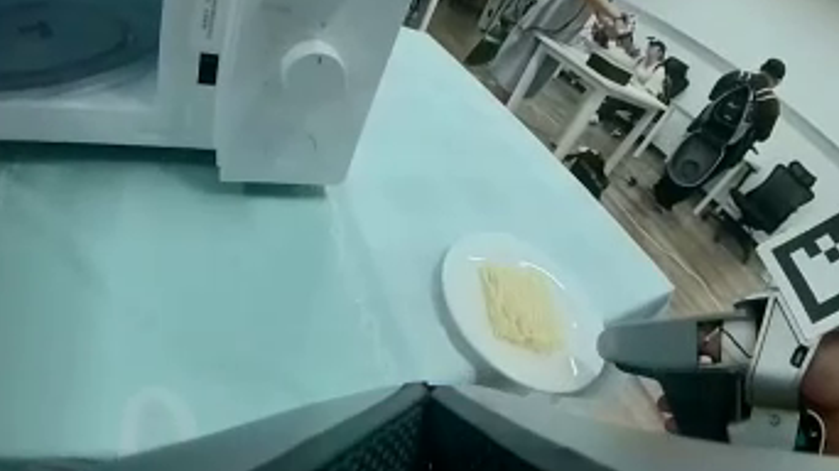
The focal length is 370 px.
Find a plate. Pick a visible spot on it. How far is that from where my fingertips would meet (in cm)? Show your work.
Where the fingertips would meet: at (456, 380), depth ≈ 11.0 cm
Plate: at (570, 369), depth ≈ 25.1 cm
Forward = object depth - fingertip depth = 25.1 - 11.0 = 14.1 cm
Right of the fingertips ≈ 9.5 cm
Down from the fingertips ≈ 6.3 cm
Distance = √(forward² + right² + down²) = √(14.1² + 9.5² + 6.3²) = 18.1 cm
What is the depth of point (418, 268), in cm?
27.9
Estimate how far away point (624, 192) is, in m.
2.93
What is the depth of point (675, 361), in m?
0.20
